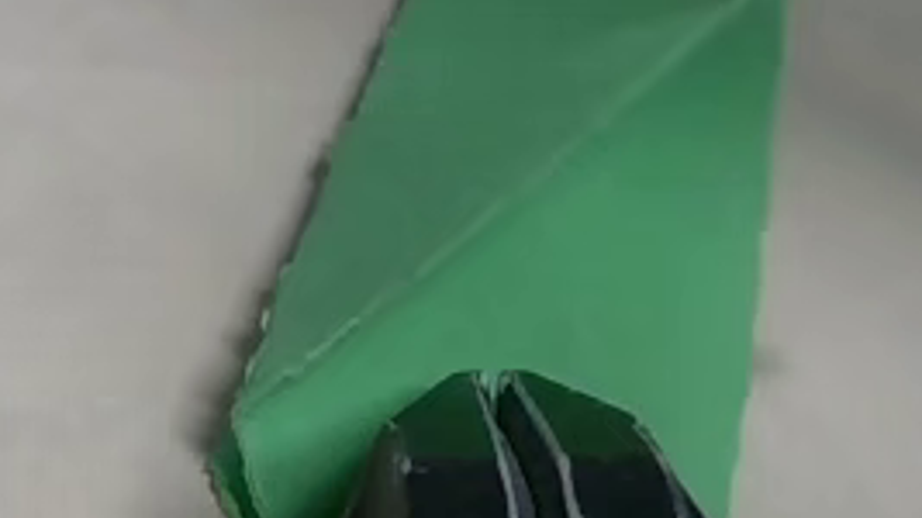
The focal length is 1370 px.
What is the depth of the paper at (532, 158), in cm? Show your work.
Physical span ~ 4.0 cm
Endpoints: (335, 136), (767, 186)
Span in pixels = sqrt((767 - 335)**2 + (186 - 136)**2) = 435 px
Depth = focal length * physical span / span in pixels = 1370 * 4.0 / 435 = 12.6 cm
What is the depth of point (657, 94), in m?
0.124
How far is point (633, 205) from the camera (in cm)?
11.7
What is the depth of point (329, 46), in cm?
12.1
